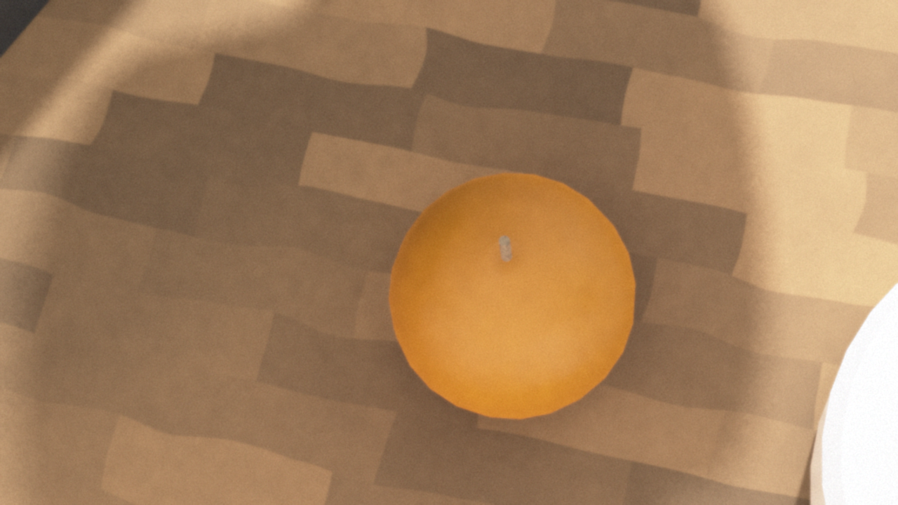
Need depth of the surface at x=413, y=367 from the camera. Use mm. Number only.
455
Judging from the image, how far is the surface at x=605, y=290 from the surface at x=392, y=288, in mm? Number only.
52
The surface at x=605, y=290 is how far from the camera, in mm? Number only.
438
